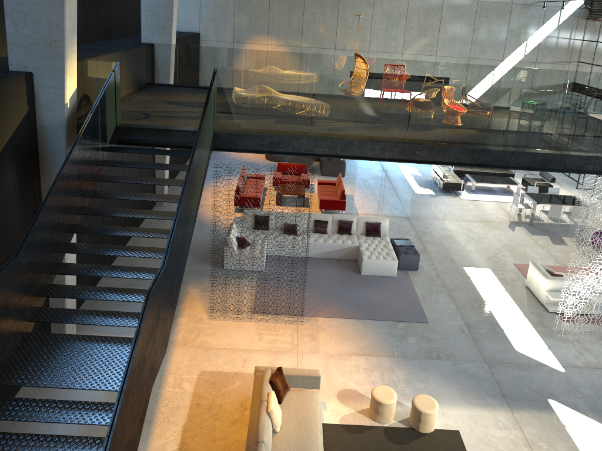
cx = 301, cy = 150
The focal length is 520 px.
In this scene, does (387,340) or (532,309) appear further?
(532,309)

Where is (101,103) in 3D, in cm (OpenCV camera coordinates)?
(-325, -77, 840)

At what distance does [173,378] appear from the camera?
337 inches

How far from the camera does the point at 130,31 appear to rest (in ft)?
53.8

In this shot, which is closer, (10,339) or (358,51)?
(10,339)

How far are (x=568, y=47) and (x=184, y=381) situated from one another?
20.0m

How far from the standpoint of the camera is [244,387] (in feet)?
27.8

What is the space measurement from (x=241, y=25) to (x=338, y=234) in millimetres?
11043

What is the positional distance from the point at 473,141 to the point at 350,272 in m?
4.23

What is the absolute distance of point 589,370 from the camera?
950cm

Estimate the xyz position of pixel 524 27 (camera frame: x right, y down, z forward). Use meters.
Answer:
(9.18, -5.05, 21.16)

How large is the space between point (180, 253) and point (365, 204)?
1077 cm

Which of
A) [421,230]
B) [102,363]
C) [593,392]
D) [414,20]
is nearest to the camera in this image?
[102,363]

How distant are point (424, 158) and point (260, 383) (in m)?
4.72

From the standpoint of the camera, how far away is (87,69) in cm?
2050

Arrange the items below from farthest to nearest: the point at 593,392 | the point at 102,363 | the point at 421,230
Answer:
the point at 421,230 → the point at 593,392 → the point at 102,363

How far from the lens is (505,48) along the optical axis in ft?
70.2

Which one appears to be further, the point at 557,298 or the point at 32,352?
the point at 557,298

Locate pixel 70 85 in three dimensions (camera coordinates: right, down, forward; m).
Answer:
(-3.62, -1.02, 8.08)

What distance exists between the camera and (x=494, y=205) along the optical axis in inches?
696

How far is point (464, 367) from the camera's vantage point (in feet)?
30.6

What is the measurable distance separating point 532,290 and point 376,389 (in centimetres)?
584

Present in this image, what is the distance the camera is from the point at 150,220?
1464cm
